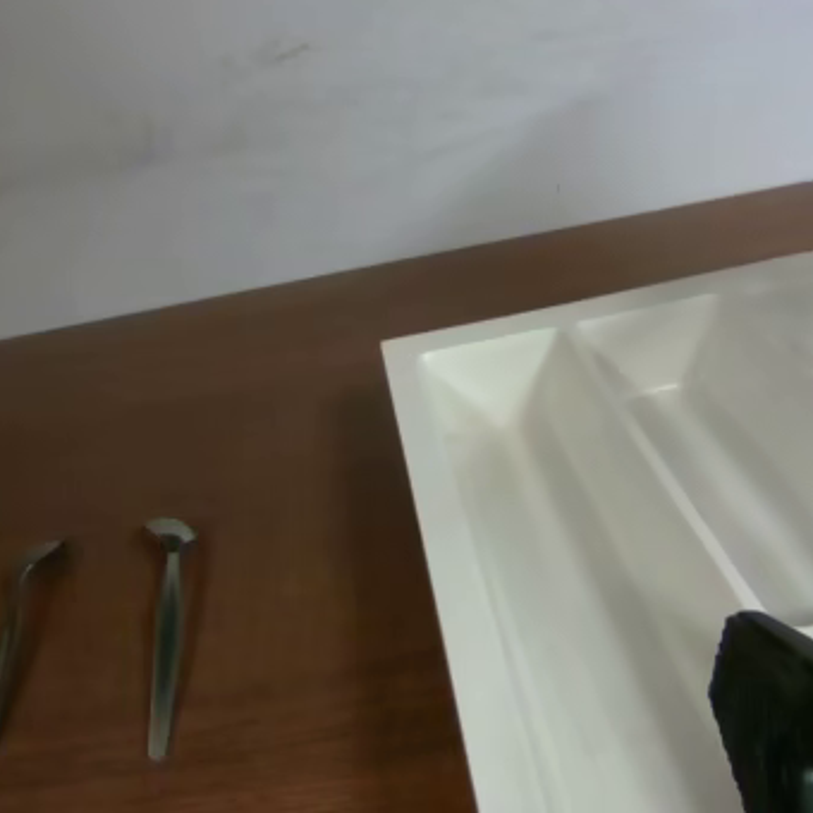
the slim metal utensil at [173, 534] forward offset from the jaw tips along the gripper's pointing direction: 244 mm.
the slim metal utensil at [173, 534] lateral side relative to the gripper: Left.
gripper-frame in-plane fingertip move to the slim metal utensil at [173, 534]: Left 91 mm; down 166 mm.
